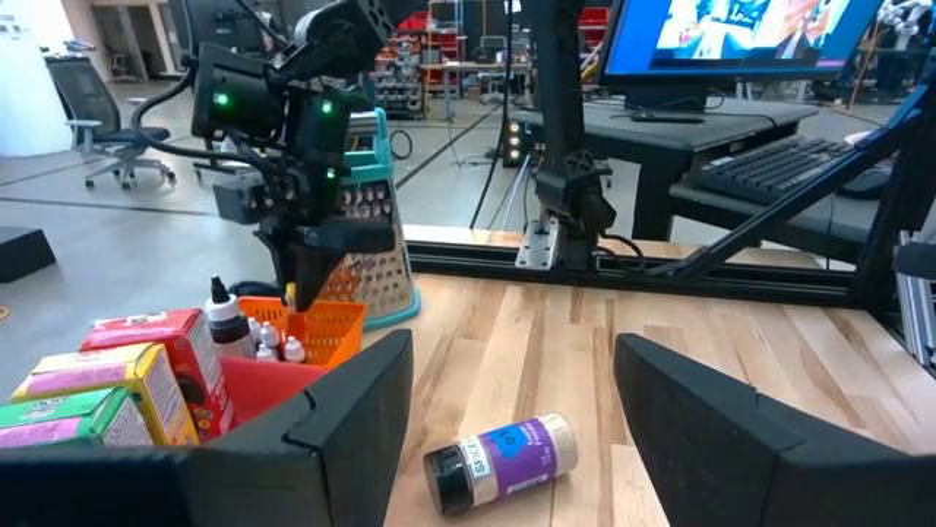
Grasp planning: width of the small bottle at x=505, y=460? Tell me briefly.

I'd say 4.4 cm.

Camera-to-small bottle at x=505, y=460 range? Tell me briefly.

It's roughly 34.0 cm from the lens.

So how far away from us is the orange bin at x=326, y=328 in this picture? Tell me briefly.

About 52.3 cm from the camera.

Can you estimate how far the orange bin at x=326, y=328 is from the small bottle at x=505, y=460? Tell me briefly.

Around 26.9 cm, point to point.

